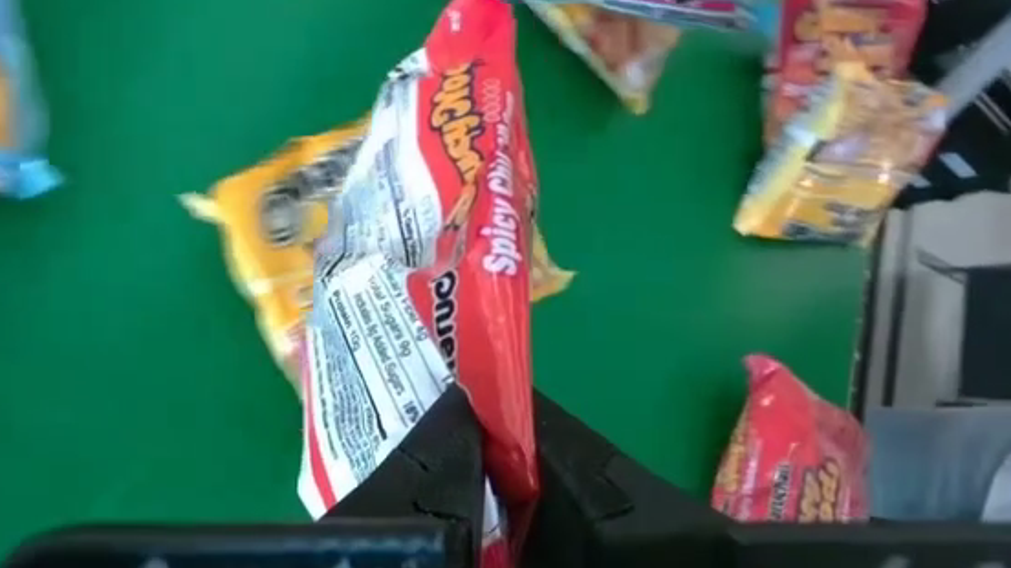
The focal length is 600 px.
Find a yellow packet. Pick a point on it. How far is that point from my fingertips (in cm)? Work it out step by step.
Where the fingertips would meet: at (490, 399), depth ≈ 11.0 cm
Yellow packet: at (847, 154), depth ≈ 36.2 cm
Ahead = object depth - fingertip depth = 36.2 - 11.0 = 25.2 cm
Right of the fingertips ≈ 24.3 cm
Down from the fingertips ≈ -10.6 cm
Straight-line distance = √(ahead² + right² + down²) = √(25.2² + 24.3² + (-10.6)²) = 36.6 cm
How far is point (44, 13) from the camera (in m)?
0.225
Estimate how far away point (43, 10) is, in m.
0.225
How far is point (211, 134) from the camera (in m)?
0.249
